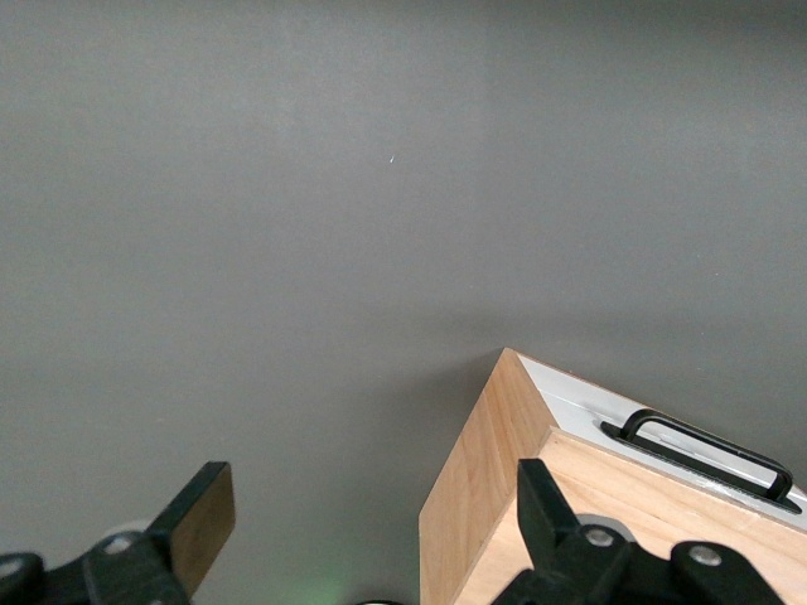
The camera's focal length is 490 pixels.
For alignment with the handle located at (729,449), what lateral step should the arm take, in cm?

30.2cm to the right, approximately.

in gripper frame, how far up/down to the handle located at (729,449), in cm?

You'd move 9.0cm down.

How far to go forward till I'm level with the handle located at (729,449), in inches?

About 10.6in.

